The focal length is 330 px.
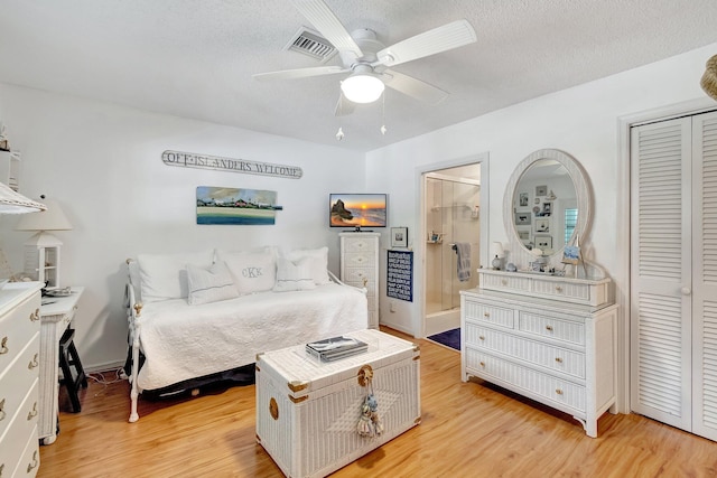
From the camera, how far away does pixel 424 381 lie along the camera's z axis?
2.77m

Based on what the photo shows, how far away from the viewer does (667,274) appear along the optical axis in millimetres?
2127

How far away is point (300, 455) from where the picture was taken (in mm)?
1591

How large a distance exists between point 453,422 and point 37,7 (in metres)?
3.27

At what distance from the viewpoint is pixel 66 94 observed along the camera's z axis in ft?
8.95

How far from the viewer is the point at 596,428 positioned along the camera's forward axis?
2.01 meters

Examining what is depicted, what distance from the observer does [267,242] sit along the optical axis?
3.79 metres

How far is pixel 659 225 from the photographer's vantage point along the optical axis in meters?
2.16

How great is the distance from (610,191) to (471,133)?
133cm

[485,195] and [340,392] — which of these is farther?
[485,195]

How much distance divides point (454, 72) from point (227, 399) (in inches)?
114

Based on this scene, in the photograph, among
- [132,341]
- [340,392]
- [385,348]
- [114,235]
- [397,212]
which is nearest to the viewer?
[340,392]

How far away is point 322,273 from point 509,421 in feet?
7.04

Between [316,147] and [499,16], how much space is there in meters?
2.78

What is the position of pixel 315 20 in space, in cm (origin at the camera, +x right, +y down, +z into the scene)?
(-18, -90, 136)

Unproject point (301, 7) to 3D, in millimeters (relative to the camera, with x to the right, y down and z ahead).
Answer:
(-216, -885, 1257)

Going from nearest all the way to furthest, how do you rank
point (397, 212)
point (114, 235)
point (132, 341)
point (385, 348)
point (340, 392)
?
1. point (340, 392)
2. point (385, 348)
3. point (132, 341)
4. point (114, 235)
5. point (397, 212)

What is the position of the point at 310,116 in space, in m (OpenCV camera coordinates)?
(-0.46, -1.18, 3.19)

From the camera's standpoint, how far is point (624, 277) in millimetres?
2279

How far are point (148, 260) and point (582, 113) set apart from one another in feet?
12.1

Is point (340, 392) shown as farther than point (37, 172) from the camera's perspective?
No

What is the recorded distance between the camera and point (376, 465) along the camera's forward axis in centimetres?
176
